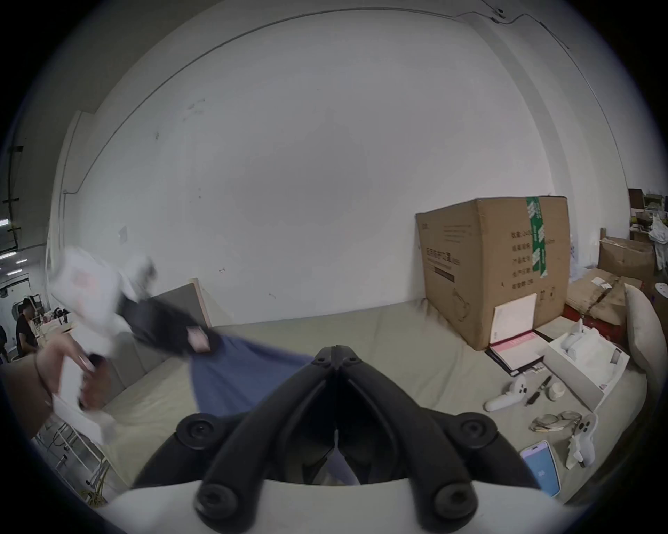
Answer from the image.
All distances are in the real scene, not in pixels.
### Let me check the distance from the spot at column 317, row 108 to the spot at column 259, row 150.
45.5 cm.

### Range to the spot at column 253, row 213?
112.1 cm.

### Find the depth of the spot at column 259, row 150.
105.2 cm.

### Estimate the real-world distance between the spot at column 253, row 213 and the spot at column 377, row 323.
94.7 cm.

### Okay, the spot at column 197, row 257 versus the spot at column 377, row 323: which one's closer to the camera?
The spot at column 377, row 323.

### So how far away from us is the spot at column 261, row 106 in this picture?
99.5 cm.

